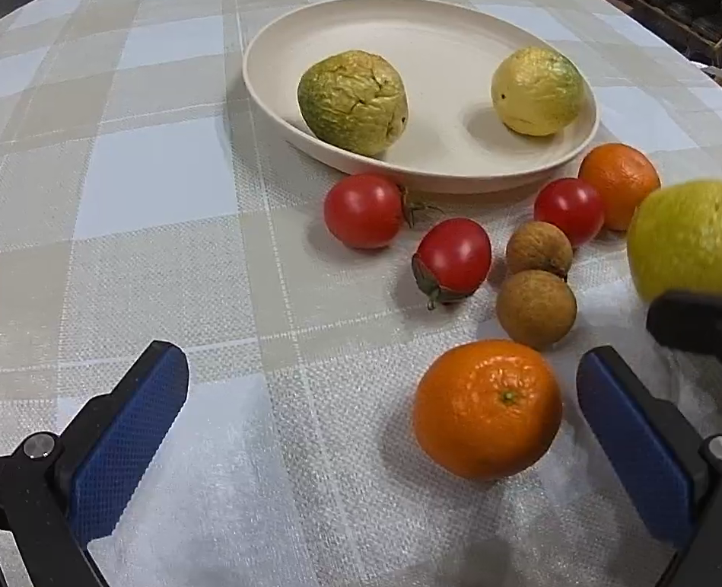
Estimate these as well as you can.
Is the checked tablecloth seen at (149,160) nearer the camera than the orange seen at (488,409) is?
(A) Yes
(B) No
(B) No
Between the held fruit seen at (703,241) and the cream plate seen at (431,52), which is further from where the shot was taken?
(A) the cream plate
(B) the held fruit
(A) the cream plate
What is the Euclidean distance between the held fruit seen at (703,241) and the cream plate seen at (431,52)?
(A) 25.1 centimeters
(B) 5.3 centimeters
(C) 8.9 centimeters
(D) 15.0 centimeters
(A) 25.1 centimeters
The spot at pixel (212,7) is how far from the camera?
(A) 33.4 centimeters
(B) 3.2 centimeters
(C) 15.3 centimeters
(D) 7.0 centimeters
(A) 33.4 centimeters
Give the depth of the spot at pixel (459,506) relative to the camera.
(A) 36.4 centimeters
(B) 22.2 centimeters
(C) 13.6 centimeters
(C) 13.6 centimeters
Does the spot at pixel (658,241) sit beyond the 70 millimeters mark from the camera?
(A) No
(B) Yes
(B) Yes
